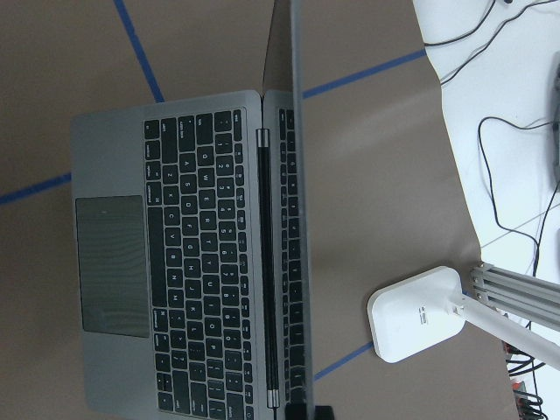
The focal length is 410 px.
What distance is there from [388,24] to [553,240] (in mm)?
618

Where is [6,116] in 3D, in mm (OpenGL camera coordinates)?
(-304, 106, -450)

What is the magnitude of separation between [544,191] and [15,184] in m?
0.94

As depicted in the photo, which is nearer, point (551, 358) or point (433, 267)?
point (551, 358)

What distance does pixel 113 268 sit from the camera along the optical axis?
1.265 ft

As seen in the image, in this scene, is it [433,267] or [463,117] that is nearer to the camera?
[433,267]

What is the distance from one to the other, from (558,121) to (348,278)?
0.61 meters

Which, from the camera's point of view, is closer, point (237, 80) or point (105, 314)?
point (105, 314)

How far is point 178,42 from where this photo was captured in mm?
500

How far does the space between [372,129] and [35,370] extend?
1.763ft

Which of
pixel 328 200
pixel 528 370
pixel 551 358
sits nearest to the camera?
pixel 551 358

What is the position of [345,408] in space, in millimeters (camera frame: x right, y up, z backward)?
(100, -300, -619)

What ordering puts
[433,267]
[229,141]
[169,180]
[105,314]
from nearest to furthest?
[229,141] → [169,180] → [105,314] → [433,267]

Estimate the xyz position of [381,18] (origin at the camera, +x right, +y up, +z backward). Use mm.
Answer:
(146, 276, -581)

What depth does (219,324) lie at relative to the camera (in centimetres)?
34.1

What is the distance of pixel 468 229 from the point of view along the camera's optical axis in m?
0.67

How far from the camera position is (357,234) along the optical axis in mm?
602

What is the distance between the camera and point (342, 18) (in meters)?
0.56

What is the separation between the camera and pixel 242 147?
0.32 metres

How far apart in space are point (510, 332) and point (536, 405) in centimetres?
38.1

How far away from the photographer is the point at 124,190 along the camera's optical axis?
376 mm

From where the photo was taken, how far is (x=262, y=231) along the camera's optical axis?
1.042ft

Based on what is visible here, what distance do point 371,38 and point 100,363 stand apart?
20.98 inches
